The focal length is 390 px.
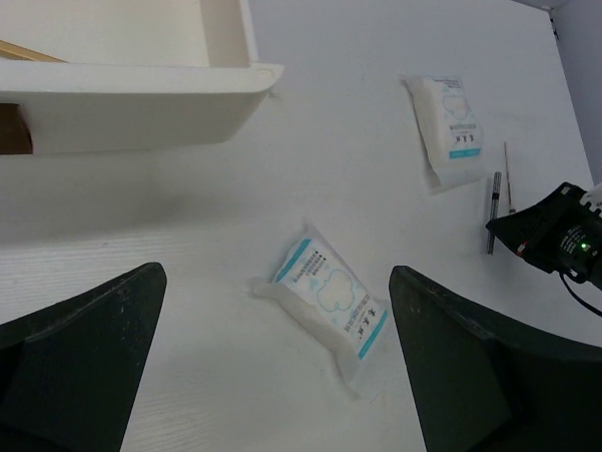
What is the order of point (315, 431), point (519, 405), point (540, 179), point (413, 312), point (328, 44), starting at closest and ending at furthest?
point (519, 405) → point (413, 312) → point (315, 431) → point (328, 44) → point (540, 179)

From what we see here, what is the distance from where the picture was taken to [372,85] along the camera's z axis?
0.534 meters

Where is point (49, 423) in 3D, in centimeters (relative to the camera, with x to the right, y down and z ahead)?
(-5.2, 4.1, 7.8)

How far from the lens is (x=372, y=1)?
0.572 meters

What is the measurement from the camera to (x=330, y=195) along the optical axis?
46.7 centimetres

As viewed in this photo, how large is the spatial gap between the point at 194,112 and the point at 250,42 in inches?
1.83

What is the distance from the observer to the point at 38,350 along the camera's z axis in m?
0.075

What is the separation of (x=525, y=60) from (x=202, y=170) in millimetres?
632

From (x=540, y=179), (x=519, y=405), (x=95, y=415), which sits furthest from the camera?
(x=540, y=179)

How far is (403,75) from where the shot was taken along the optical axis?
56.4 cm

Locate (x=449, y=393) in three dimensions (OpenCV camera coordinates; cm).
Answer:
(3.6, 4.1, 9.6)

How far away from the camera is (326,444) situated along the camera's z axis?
0.399 meters

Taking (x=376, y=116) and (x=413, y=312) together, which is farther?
(x=376, y=116)

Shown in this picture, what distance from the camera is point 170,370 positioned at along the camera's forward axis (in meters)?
0.353

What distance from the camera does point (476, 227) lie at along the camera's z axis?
0.559 meters

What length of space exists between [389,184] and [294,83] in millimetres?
174

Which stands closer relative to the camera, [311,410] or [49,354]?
[49,354]

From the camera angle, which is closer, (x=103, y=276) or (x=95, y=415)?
(x=95, y=415)

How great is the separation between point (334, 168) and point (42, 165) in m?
0.304

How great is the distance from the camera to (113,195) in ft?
1.198

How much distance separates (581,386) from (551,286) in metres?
0.649

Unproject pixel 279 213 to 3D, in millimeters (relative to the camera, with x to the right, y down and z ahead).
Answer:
(-23, -13, 434)

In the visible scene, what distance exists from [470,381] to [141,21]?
0.272 metres
